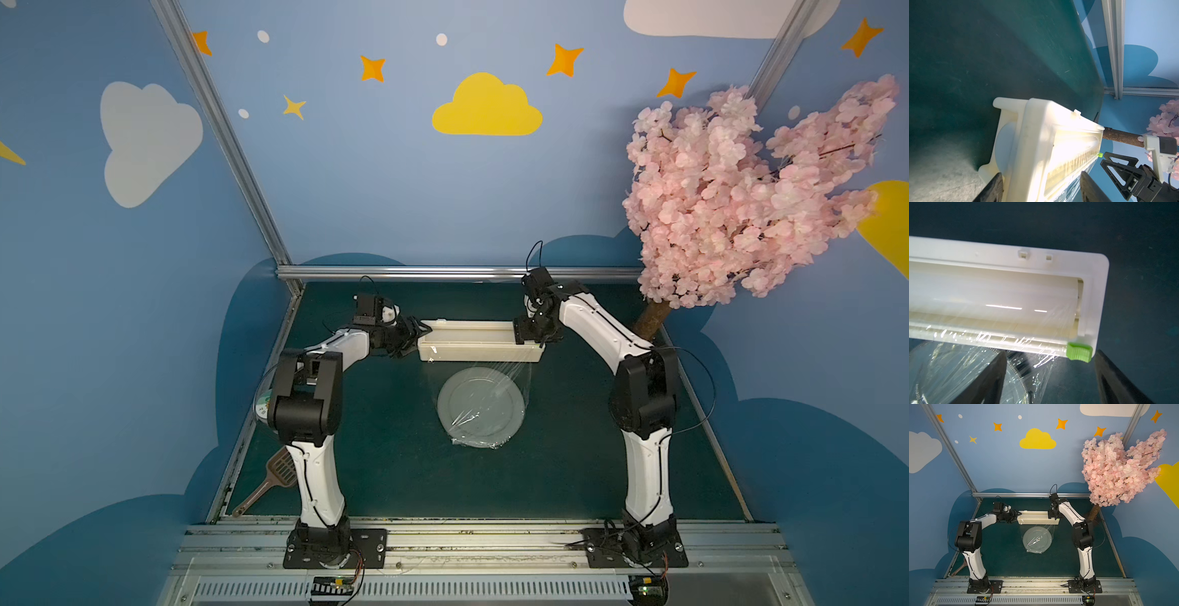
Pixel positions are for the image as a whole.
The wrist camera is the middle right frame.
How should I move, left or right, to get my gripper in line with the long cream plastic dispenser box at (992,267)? left
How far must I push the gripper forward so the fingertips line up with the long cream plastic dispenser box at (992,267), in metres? 0.045 metres
